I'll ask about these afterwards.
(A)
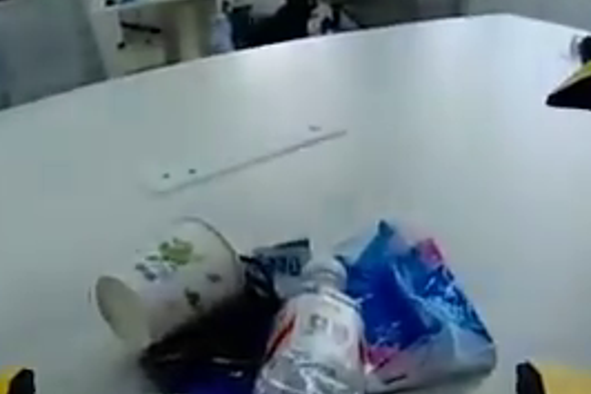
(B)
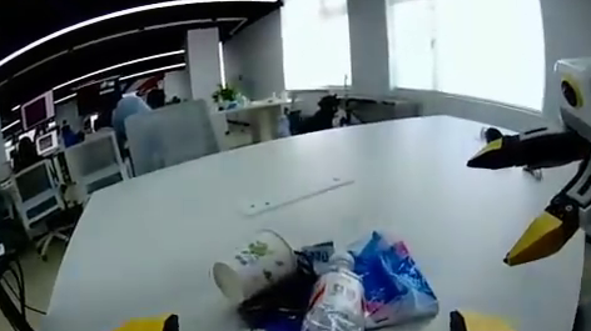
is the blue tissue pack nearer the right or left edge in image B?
right
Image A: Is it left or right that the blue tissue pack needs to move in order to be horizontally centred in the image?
left
